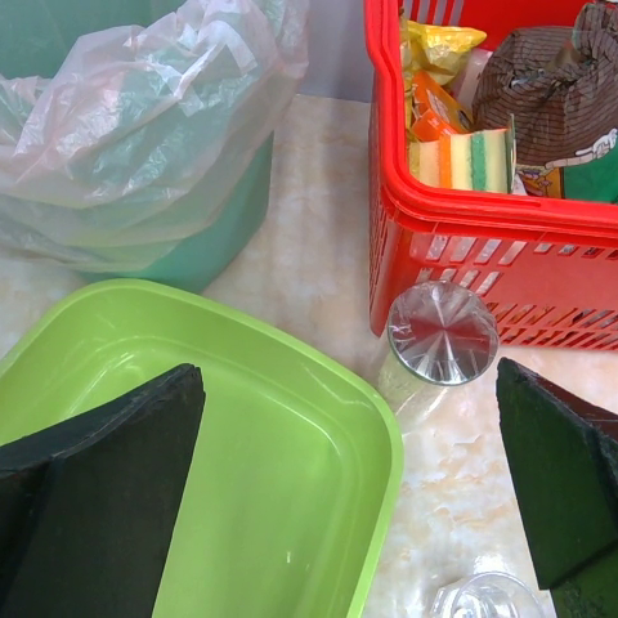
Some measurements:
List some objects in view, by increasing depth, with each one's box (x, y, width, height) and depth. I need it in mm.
clear glass cup: [372, 281, 126, 153], 301 mm
striped sponge: [409, 129, 105, 64], 338 mm
orange snack packet: [411, 71, 63, 71], 416 mm
yellow snack packet: [400, 10, 87, 117], 460 mm

